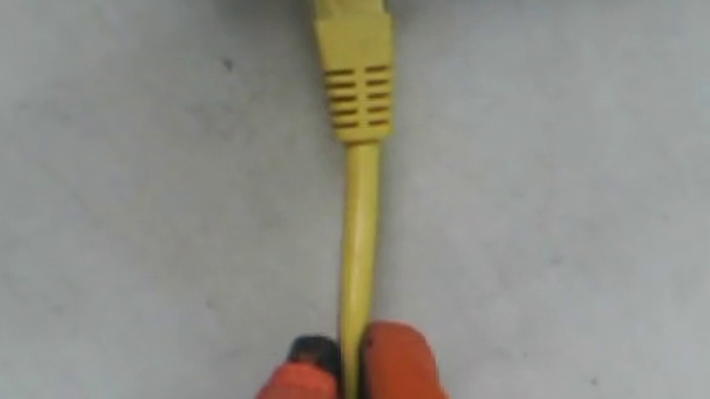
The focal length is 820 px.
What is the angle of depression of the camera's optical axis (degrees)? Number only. 77
